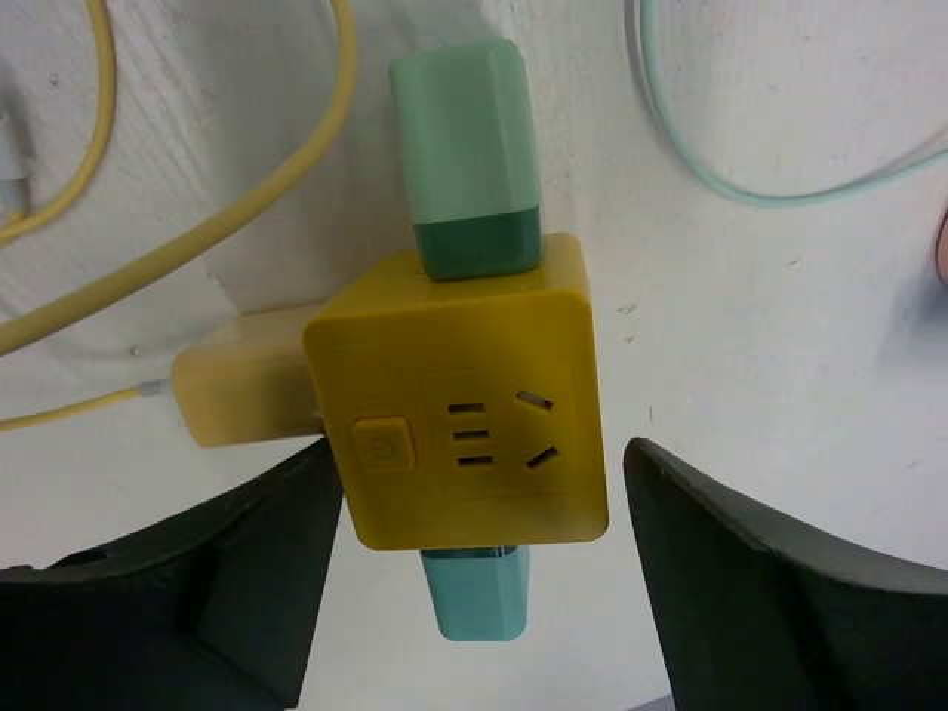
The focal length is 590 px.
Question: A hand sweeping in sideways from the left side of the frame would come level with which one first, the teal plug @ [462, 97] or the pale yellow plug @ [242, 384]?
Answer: the pale yellow plug

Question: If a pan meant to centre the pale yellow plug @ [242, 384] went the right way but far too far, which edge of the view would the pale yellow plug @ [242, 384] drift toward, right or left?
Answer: right

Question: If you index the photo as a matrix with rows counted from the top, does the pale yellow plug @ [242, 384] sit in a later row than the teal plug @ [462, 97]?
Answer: yes

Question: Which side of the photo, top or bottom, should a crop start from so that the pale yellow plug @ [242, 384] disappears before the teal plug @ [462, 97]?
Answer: bottom

